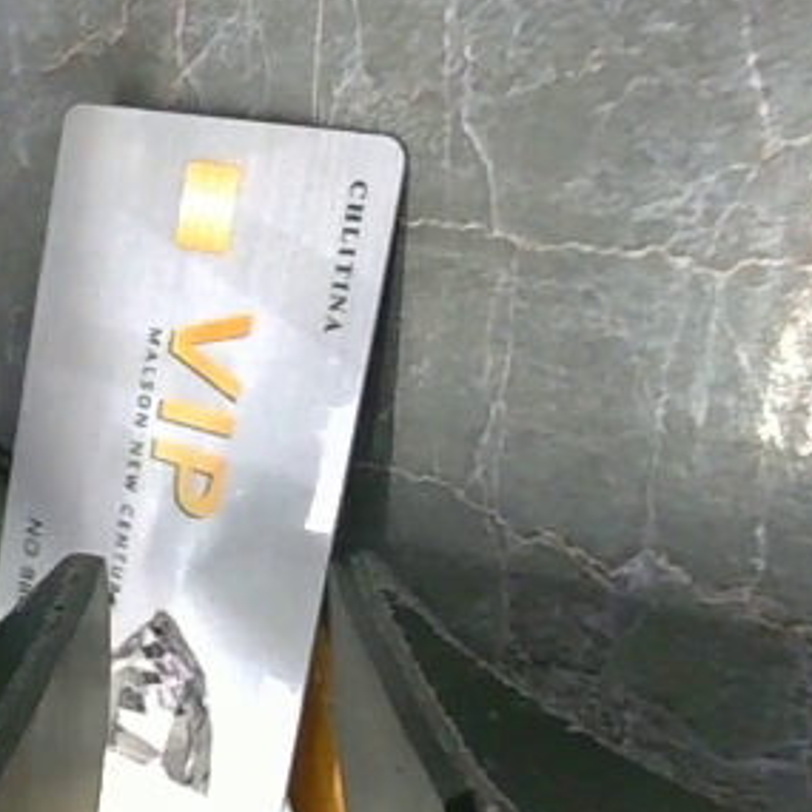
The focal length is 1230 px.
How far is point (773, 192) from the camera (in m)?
0.110
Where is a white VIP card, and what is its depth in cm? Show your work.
Location: (223, 217)
Endpoints: (133, 758), (239, 120)
Apparent size = √((239 - 133)² + (758 - 120)²) = 647 px
True size ≈ 8.7 cm
Distance = focal length · true size / apparent size = 1230 · 8.7 / 647 = 16.5 cm
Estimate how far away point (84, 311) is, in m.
0.173
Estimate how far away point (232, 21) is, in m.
0.157
